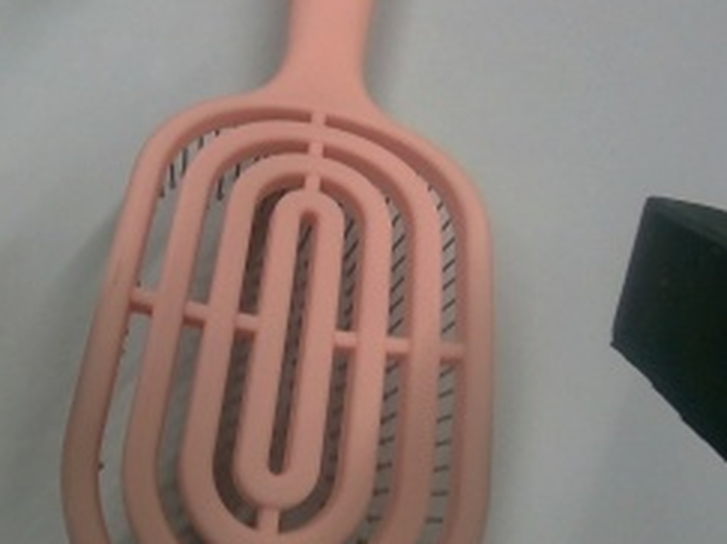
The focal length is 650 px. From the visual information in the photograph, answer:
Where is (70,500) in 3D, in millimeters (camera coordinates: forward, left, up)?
(99, 47, -37)

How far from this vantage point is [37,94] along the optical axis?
6.55 inches

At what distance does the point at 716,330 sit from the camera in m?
0.083

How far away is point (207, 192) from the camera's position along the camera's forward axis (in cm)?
12.6

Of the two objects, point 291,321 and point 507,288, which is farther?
point 507,288

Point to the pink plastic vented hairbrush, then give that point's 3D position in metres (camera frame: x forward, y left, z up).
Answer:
(288, 378), at (0.126, 0.015, -0.021)

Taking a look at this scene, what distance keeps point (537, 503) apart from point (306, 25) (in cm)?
12.4

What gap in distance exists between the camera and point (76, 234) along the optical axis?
0.505ft

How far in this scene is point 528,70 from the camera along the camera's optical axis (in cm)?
19.8

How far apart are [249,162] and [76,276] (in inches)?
2.06

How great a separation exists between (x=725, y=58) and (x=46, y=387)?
0.215m

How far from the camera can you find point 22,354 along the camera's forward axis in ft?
0.463

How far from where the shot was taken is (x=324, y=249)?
0.130 m

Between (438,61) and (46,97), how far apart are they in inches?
4.41

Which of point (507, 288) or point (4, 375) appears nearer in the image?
point (4, 375)

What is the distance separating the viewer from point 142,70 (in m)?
0.175

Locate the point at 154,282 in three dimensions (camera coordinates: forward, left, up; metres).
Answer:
(0.151, 0.050, -0.003)

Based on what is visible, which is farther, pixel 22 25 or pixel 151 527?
pixel 22 25
